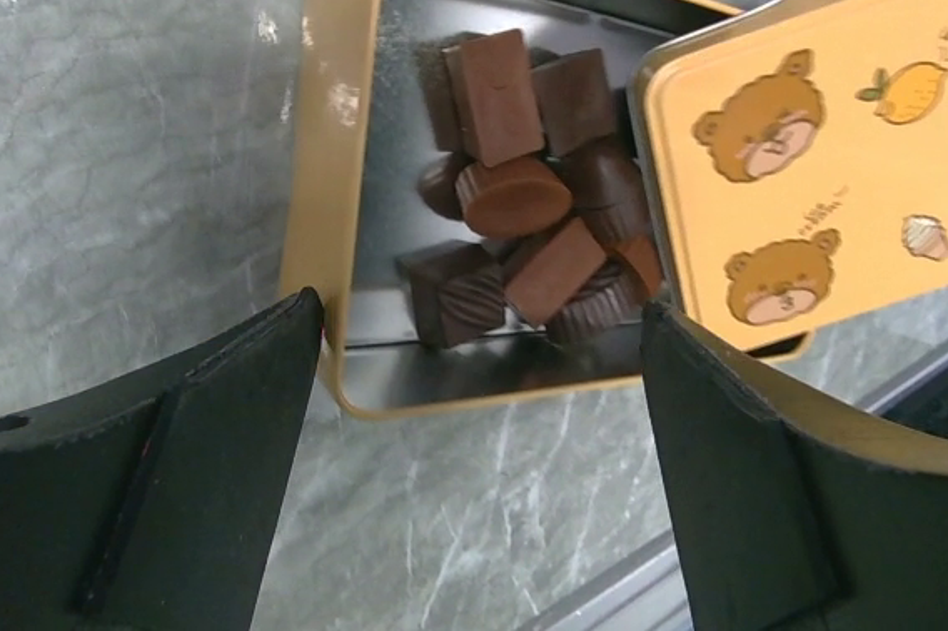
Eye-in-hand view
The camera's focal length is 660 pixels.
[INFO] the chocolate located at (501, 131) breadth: 0.9 inches
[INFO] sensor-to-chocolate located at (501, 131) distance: 7.4 inches
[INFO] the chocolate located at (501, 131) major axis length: 1.4 inches
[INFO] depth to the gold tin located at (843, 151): 7.9 inches
